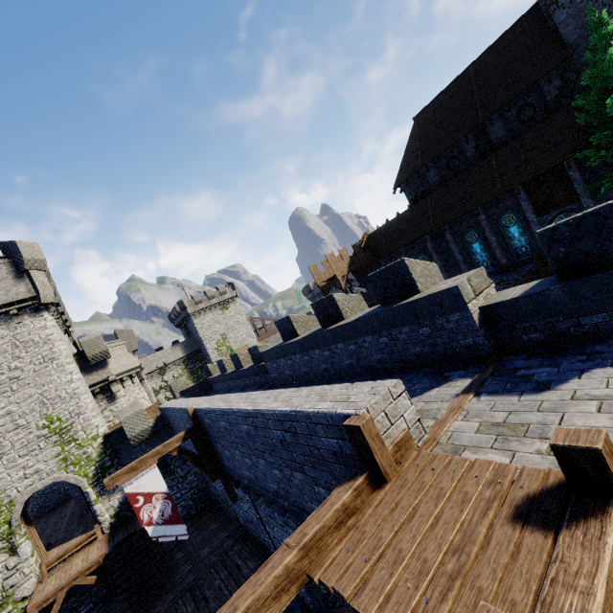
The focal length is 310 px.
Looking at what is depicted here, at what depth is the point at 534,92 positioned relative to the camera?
22281 mm

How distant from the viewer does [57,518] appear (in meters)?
25.0

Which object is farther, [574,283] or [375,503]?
[574,283]

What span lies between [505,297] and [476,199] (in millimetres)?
22560

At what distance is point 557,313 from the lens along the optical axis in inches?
212

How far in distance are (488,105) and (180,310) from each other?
169 feet

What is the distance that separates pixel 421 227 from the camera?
1143 inches

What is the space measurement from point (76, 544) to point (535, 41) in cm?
4378

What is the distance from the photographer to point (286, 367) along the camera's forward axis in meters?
12.8

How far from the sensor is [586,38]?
64.5ft

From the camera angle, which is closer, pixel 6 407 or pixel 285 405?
pixel 285 405

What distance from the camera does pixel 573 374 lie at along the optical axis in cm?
451

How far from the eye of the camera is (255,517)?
12.9m

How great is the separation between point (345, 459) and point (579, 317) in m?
4.60

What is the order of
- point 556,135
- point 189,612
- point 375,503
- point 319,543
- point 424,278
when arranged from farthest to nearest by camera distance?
1. point 556,135
2. point 189,612
3. point 424,278
4. point 375,503
5. point 319,543

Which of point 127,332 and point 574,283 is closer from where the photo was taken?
point 574,283

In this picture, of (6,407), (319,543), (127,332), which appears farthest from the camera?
(127,332)

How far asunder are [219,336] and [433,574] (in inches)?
2239

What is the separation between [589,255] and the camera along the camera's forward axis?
5.02 metres

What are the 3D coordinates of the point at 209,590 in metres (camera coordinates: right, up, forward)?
(-3.96, -11.56, 12.48)

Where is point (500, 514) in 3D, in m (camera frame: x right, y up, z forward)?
(1.74, -1.87, 2.75)

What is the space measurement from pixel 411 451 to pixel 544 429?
162 centimetres

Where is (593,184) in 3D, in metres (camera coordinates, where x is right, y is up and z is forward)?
(17.10, 7.28, 18.27)
